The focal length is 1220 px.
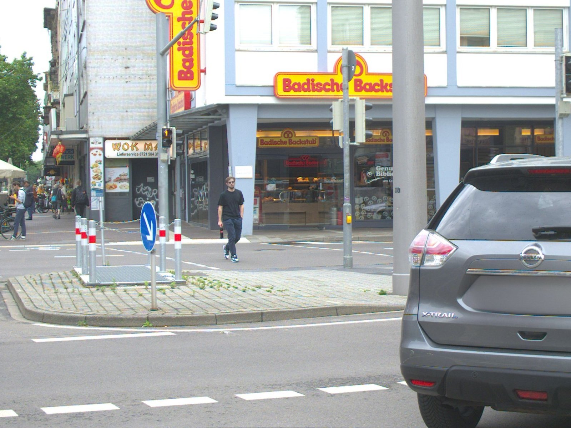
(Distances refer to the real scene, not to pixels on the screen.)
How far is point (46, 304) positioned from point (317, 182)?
30646 millimetres

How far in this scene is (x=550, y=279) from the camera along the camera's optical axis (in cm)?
605

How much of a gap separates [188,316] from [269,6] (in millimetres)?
22123

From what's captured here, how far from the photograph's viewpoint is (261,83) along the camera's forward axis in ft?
114

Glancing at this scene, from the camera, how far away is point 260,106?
34995mm

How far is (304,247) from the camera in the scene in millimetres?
30002

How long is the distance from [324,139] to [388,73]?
443 cm

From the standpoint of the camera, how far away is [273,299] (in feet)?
52.3

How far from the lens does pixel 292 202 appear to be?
4344 centimetres

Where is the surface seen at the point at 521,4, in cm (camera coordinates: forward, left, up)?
(3617, -698, 614)

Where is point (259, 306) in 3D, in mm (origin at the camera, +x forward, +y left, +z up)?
(14787, 319, -1115)

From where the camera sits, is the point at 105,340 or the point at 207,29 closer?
the point at 105,340

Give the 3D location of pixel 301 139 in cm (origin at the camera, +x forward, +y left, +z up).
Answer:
(3900, -52, 234)

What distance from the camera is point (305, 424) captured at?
787 cm

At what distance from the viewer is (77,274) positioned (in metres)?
21.2

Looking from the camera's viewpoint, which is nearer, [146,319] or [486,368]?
[486,368]

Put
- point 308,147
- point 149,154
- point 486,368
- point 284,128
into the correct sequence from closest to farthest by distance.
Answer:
point 486,368, point 308,147, point 284,128, point 149,154

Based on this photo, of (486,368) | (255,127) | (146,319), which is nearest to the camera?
(486,368)

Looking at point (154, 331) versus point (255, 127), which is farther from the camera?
point (255, 127)

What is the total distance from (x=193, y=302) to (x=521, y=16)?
77.1ft

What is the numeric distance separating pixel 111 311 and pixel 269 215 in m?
25.8

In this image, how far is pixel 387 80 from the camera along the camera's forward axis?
35.2 meters

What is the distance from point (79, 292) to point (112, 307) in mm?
2375
